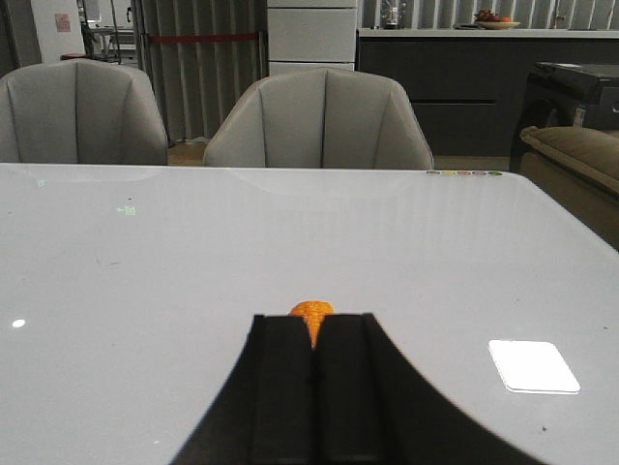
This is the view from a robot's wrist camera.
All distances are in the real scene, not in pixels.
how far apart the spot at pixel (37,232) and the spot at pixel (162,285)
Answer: 24.2 centimeters.
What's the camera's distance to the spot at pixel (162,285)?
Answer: 51.0 centimeters.
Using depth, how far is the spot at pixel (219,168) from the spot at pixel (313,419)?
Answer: 92.5 centimeters.
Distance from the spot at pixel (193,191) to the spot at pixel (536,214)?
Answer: 53.4 centimeters.
